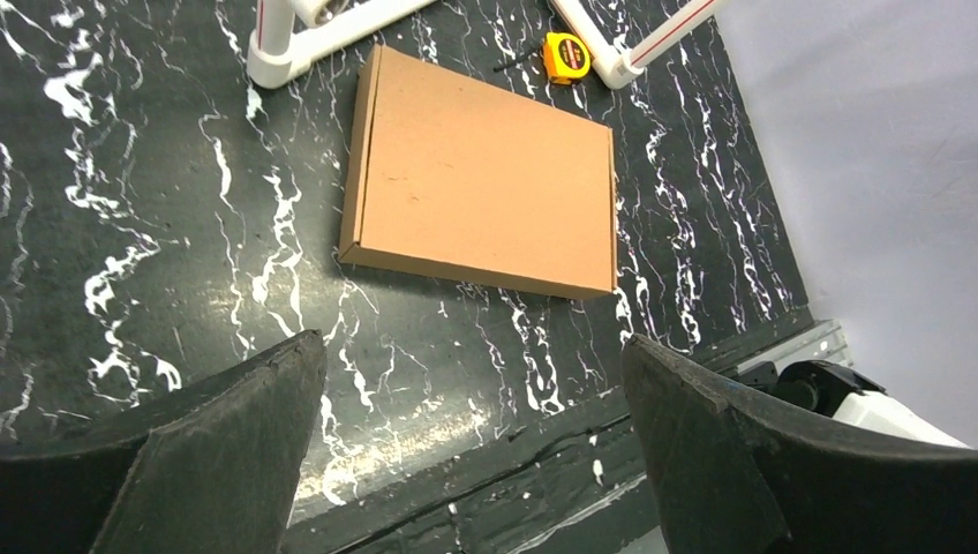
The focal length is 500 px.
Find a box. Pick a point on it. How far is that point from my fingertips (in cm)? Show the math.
Where the fingertips would meet: at (471, 341), depth ≈ 14.9 cm
Box: at (480, 201), depth ≈ 44.2 cm
Forward = object depth - fingertip depth = 44.2 - 14.9 = 29.3 cm
Right of the fingertips ≈ 0.3 cm
Down from the fingertips ≈ -8.9 cm
Total distance = sqrt(forward^2 + right^2 + down^2) = sqrt(29.3^2 + 0.3^2 + (-8.9)^2) = 30.6 cm
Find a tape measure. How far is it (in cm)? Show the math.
Location: (565, 51)
Edge pixels: (566, 34), (566, 83)
Size in the image = 83 - 34 = 49 px
Actual size ≈ 5.9 cm
Distance from the camera = focal length * actual size / size in the image = 500 * 5.9 / 49 = 60.2 cm
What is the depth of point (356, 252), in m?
0.400
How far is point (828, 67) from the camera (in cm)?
70.2
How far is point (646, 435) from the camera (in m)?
0.129
